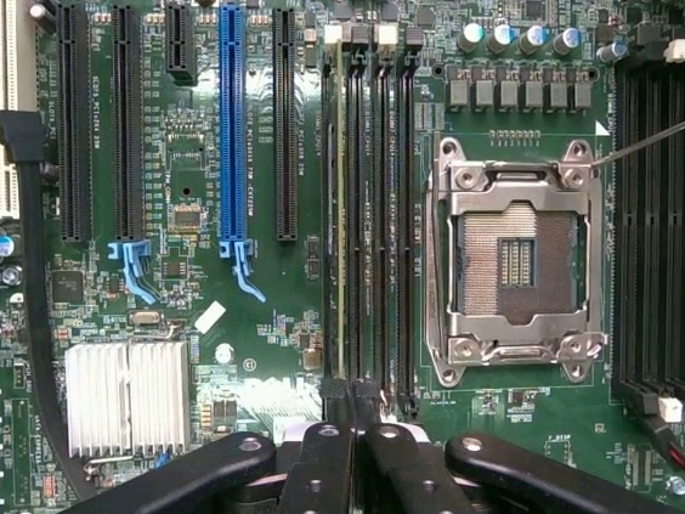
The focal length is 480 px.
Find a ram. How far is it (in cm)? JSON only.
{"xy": [341, 214], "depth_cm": 19.4}
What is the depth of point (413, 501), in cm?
7.9
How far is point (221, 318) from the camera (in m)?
0.194
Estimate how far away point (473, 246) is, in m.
0.197
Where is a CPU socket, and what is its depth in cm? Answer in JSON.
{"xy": [518, 261], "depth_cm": 20.0}
